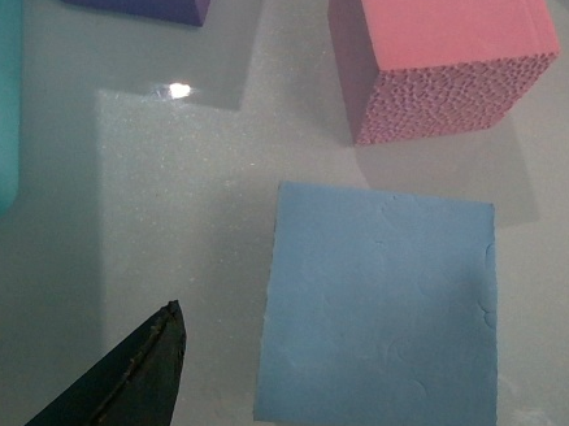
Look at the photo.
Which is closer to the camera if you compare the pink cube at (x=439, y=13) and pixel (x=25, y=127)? That's the pink cube at (x=439, y=13).
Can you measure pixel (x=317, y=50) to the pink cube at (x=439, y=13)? Estimated: 0.077 m.
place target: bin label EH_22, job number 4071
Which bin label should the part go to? It should go to bin label EH_22.
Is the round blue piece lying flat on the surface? The blue piece is square, not round.
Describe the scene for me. A pale, slightly shiny surface is seen from above, with a blue square-faced block and a pink block on it. Part of a purple object shows at the top and a teal rounded edge at the left. A dark pointed shape, probably a gripper finger, comes in from the bottom left.
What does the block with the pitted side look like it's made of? It looks like foam, going by the rough, porous side.
